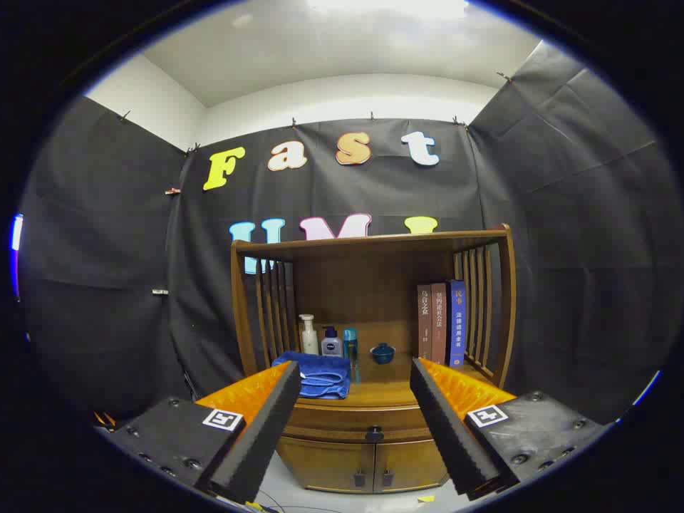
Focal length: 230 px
1. Let me check the distance from the countertop @ (385, 393) to the drawer @ (363, 422). (in feet) Answer in JSON.
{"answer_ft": 0.3}
2. Farther one, the drawer @ (363, 422) or the countertop @ (385, 393)? Answer in JSON.
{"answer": "countertop"}
3. As seen in the photo, which lies farther from the camera: point (253, 110) or point (352, 211)? Answer in JSON.
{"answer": "point (253, 110)"}
